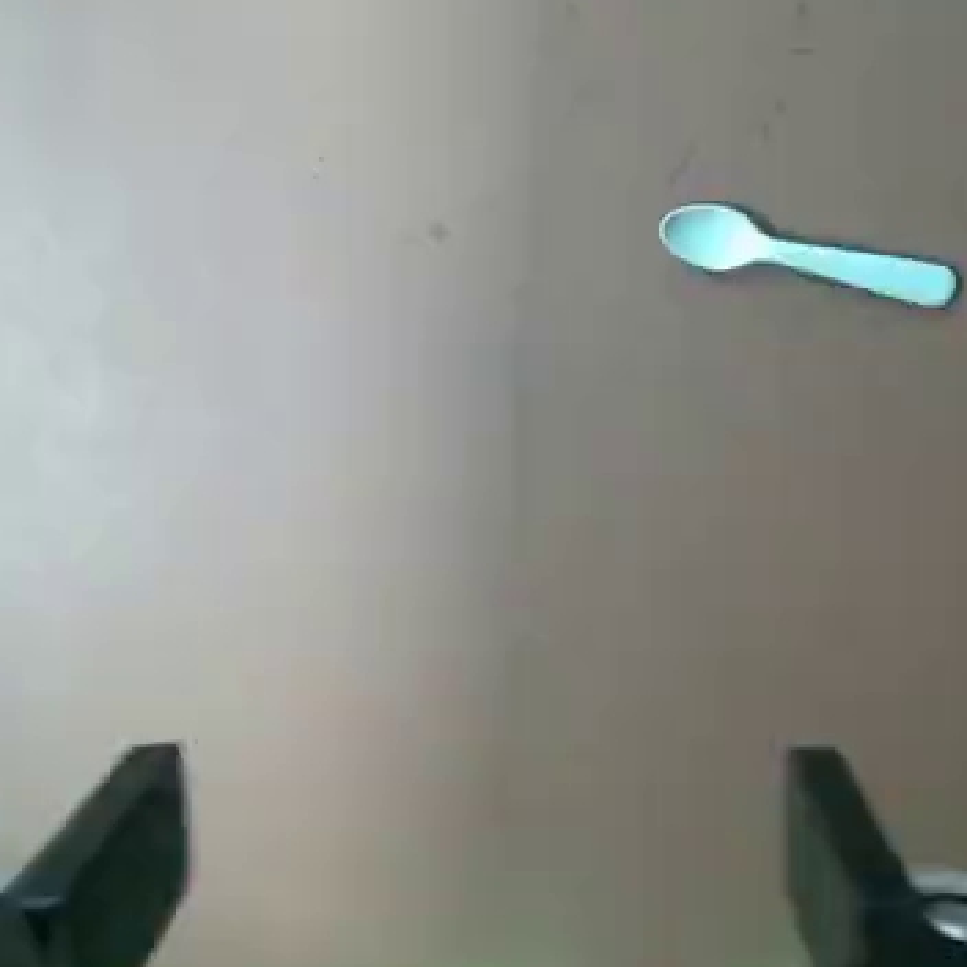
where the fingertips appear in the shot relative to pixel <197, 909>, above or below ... above
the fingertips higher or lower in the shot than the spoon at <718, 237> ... lower
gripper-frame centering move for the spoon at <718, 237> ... right 94 millimetres and up 88 millimetres
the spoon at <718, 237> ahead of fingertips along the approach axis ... 417 millimetres
